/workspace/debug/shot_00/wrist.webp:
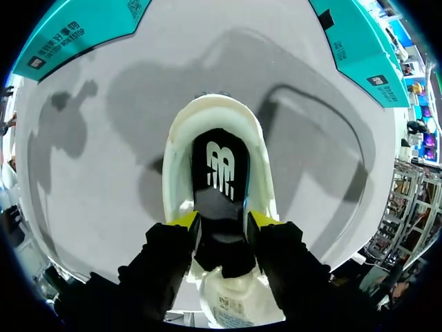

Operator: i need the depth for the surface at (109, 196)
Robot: 164 millimetres
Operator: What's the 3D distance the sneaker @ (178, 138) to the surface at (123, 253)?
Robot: 249 millimetres
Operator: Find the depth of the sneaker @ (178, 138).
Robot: 99 millimetres
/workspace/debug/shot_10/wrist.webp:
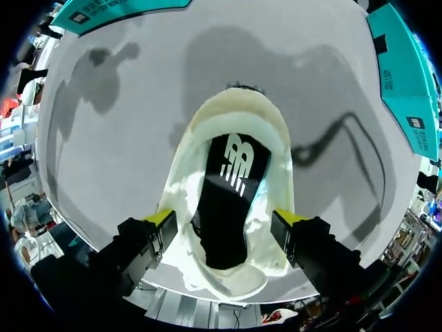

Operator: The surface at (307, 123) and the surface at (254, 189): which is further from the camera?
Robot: the surface at (307, 123)
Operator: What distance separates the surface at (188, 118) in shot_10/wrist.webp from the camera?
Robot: 173 millimetres
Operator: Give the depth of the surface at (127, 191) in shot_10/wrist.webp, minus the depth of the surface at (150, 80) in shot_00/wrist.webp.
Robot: 42 millimetres
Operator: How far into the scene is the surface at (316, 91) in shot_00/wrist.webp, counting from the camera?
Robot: 199 millimetres
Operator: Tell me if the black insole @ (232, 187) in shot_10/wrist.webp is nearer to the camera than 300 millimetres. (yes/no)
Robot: yes
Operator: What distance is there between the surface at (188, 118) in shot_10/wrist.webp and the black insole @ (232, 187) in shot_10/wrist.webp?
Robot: 99 millimetres
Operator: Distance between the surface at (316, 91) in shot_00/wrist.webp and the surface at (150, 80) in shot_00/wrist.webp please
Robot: 262 millimetres
